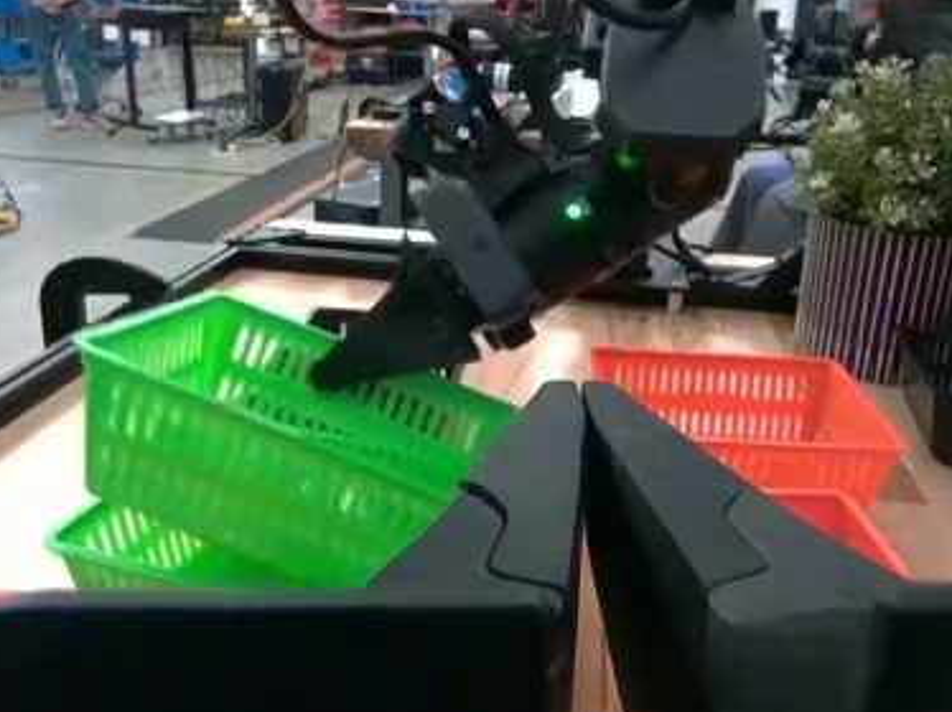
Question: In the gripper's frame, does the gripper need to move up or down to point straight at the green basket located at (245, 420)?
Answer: down

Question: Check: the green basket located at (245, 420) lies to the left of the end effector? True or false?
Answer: true

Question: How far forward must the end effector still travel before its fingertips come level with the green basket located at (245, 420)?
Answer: 14.3 centimeters

